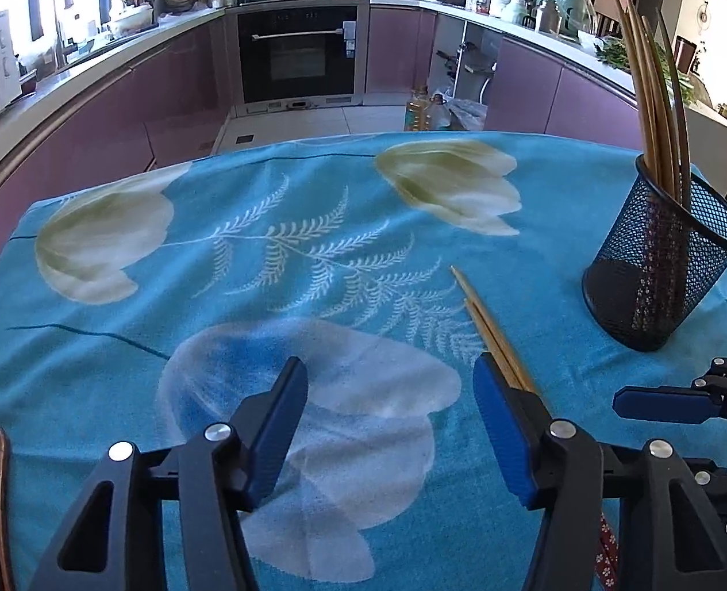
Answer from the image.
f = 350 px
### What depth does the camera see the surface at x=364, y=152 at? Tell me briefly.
Its depth is about 27.7 cm.

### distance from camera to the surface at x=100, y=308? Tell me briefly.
About 18.1 cm.

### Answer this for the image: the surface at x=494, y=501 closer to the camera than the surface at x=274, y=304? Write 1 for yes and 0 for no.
1

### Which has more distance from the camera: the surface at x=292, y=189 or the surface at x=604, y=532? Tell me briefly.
the surface at x=292, y=189

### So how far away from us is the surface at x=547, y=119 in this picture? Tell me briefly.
Maybe 91.1 cm.

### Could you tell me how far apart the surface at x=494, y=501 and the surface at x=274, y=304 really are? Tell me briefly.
It comes to 14.9 cm.

